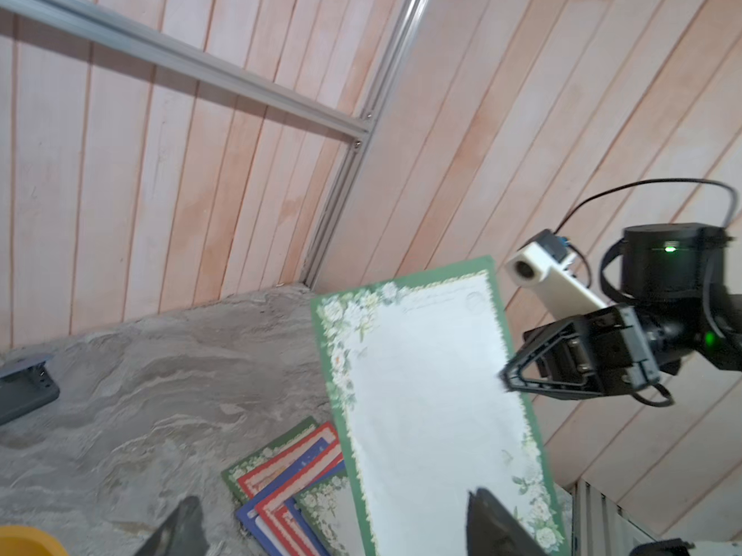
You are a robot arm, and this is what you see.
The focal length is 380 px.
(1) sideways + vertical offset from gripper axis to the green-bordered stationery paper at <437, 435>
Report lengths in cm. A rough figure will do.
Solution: Right: 8 cm / down: 13 cm.
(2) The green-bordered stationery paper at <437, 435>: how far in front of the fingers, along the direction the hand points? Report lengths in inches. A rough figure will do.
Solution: Roughly 6 in.
